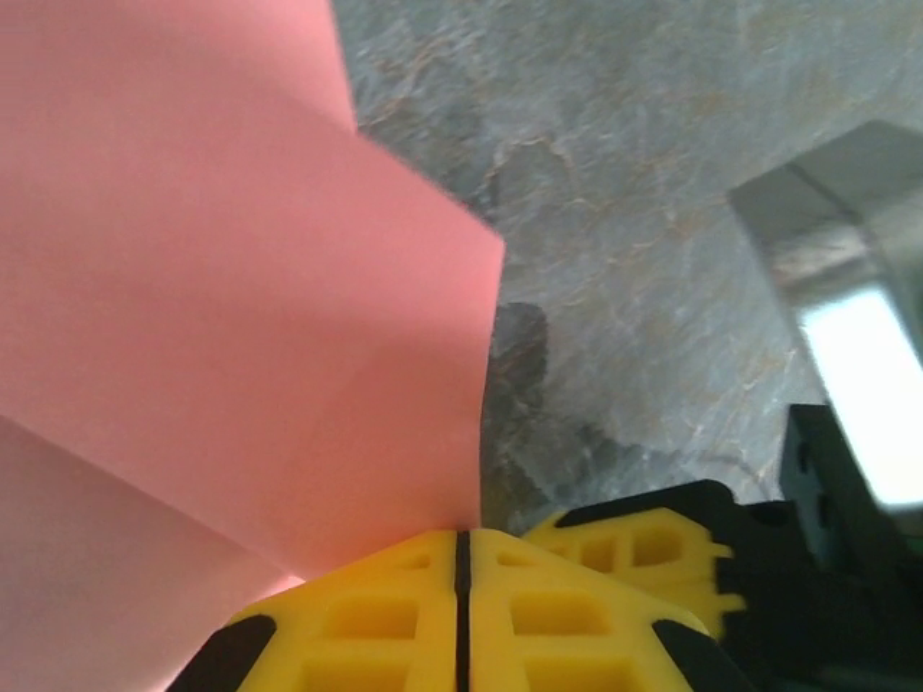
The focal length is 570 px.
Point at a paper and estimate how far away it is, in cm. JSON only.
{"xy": [248, 309], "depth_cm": 7.3}
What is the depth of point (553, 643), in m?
0.059
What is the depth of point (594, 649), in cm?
5.8
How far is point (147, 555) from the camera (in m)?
0.075
